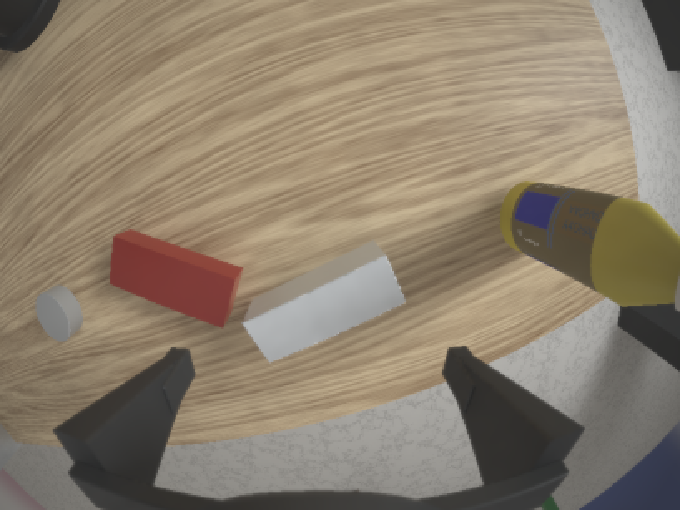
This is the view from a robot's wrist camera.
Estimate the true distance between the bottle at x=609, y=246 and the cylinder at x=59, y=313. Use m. I get 0.374 m.
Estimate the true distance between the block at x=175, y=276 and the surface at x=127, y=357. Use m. I get 0.121 m.
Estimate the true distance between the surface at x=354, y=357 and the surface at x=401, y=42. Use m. I get 0.232 m.
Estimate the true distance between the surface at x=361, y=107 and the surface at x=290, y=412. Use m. I get 0.247 m.
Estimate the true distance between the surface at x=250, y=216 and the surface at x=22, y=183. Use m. I get 0.230 m.
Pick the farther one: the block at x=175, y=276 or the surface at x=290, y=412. The surface at x=290, y=412 sits farther back.
